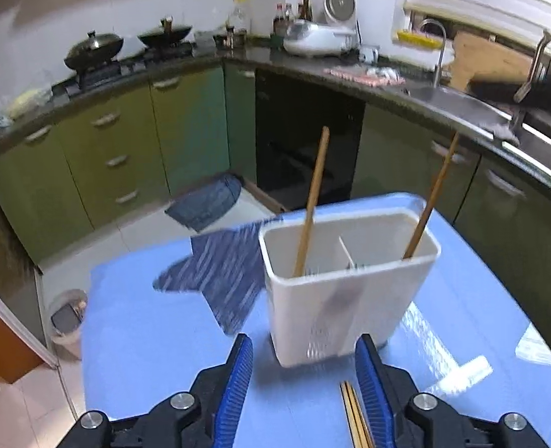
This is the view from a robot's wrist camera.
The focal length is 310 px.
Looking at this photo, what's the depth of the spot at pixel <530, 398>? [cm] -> 24.7 centimeters
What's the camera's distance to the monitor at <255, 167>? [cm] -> not found
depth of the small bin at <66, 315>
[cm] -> 99.2 centimeters
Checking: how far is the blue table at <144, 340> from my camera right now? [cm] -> 34.1 centimeters
